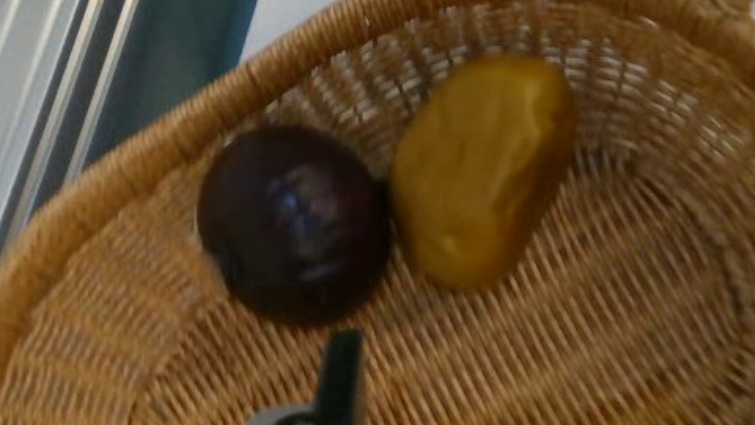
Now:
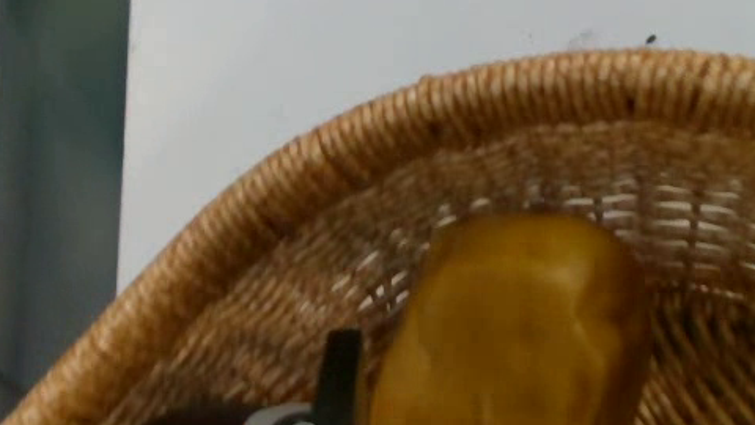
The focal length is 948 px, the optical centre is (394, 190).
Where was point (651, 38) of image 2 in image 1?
out of view
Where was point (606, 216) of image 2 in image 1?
[565, 71]
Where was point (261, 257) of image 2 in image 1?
[354, 48]
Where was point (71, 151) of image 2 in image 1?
[177, 48]
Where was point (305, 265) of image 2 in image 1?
[377, 65]
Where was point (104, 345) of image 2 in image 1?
[253, 71]
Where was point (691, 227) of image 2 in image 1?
[617, 87]
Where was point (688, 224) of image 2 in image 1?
[615, 84]
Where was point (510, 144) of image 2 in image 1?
[517, 10]
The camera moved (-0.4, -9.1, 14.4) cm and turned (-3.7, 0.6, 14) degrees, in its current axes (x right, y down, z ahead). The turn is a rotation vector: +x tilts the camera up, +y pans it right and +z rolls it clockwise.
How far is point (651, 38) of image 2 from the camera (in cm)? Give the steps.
Match in image 1: out of view, so can't triangulate
Depth ≈ 28.3 cm
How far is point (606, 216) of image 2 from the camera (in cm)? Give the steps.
Match in image 1: (565, 71)
Lens distortion: small
Without the rotation = (565, 71) rotated by (3.7, -0.6, -14) degrees = (515, -28)
Disparity in y = -28 - 216 = -244 px
Pixels from centre = -28 - 190 = -218 px
Depth = (focal length · move down - pixels from centre · move ahead) / disparity = (948 · (-9.1) - (-218) · 14.4) / (-244) = (-8626.8 - (-3139.2)) / (-244) = -5487.6 / (-244) = 22.5 cm
